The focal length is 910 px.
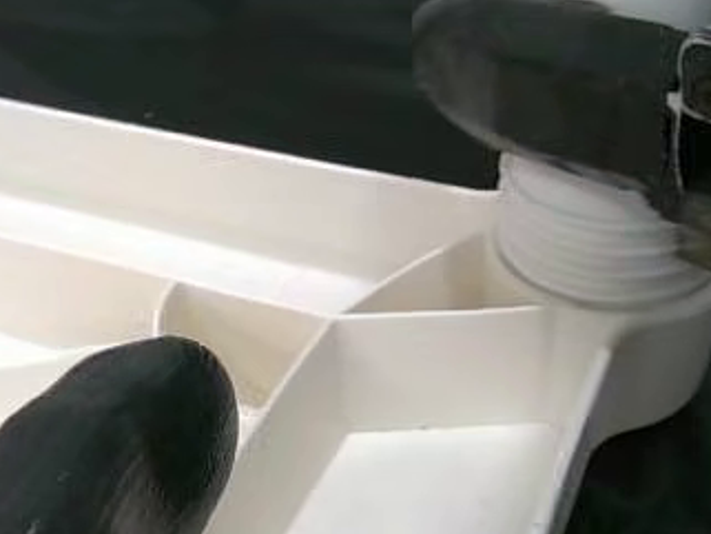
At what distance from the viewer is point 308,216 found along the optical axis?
0.217 meters

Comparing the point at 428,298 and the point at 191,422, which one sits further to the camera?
the point at 428,298

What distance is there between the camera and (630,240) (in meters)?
0.156

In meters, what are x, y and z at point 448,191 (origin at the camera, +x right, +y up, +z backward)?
(0.020, 0.016, -0.194)

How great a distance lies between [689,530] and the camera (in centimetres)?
17.3

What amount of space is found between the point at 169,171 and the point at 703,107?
0.157 metres

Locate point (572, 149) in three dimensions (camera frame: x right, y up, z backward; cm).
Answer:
(3.3, 1.8, -13.7)

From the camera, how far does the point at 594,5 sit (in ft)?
0.437

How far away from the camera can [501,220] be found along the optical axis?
0.178 meters

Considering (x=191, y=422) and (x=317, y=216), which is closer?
(x=191, y=422)

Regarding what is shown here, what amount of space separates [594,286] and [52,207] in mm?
156

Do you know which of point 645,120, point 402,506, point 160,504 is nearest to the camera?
point 160,504

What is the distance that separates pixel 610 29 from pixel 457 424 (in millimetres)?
93

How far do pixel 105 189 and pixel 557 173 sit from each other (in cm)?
13.9

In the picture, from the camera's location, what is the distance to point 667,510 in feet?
0.584

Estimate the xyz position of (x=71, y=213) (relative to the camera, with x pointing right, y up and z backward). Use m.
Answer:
(-0.077, 0.014, -0.251)

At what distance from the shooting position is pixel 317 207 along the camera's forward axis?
0.704 feet

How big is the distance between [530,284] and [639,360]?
0.085 ft

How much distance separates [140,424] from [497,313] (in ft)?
0.366

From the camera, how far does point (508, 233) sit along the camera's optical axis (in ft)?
0.569

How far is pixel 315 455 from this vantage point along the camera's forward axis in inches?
7.09

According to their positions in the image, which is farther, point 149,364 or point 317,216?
point 317,216

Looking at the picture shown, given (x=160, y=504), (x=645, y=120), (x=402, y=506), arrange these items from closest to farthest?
(x=160, y=504)
(x=645, y=120)
(x=402, y=506)
